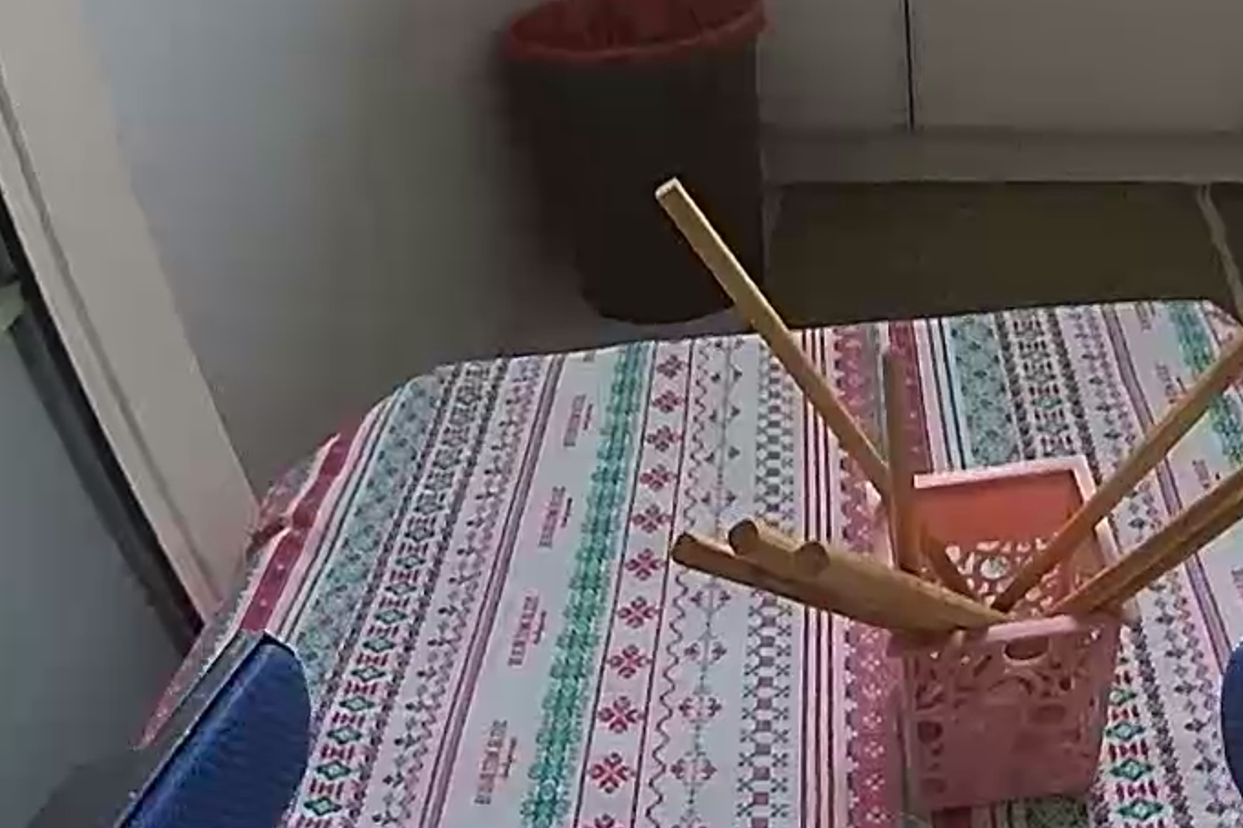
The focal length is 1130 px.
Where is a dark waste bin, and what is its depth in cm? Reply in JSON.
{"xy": [635, 90], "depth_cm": 101.7}
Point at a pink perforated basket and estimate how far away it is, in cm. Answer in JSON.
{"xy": [1000, 708], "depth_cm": 34.5}
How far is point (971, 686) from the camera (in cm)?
33.8
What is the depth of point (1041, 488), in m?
0.384
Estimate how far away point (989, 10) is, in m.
1.202
